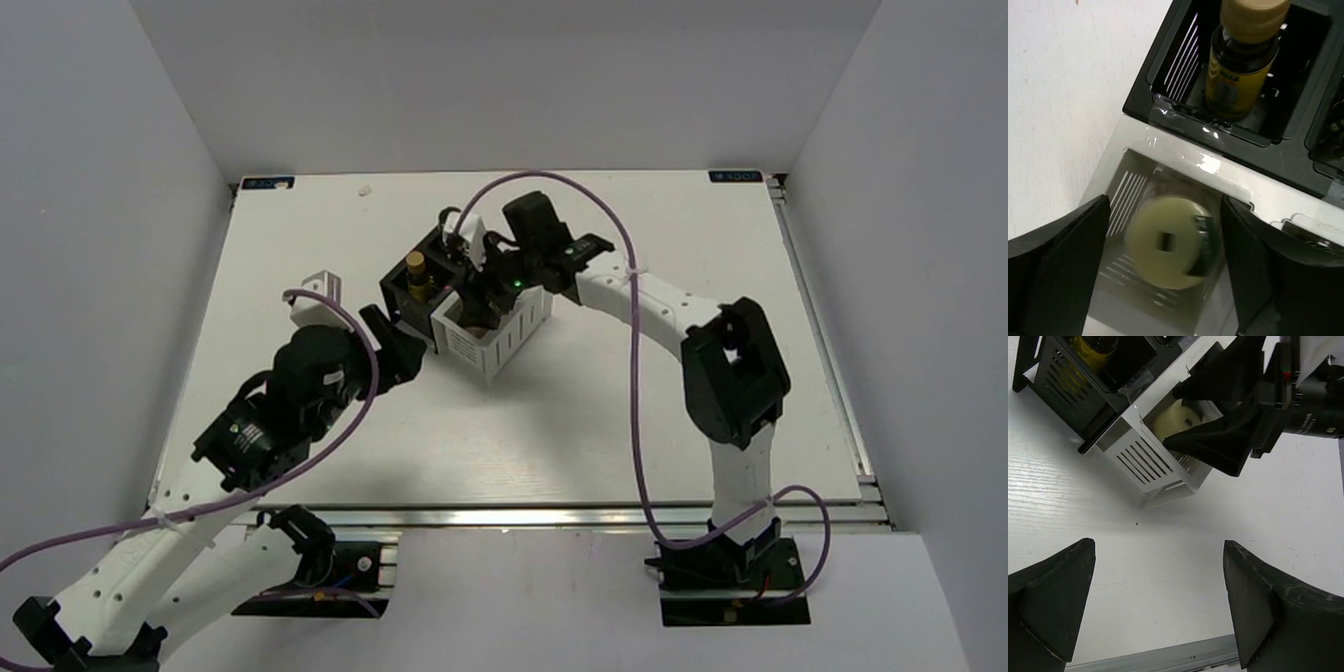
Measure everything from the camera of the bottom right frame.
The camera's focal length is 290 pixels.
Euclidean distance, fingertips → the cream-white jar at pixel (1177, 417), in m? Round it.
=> 0.18 meters
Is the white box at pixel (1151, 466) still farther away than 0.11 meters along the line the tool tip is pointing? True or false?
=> True
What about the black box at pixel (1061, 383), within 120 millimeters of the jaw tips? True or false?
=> False
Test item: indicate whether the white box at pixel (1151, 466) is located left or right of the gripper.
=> Left
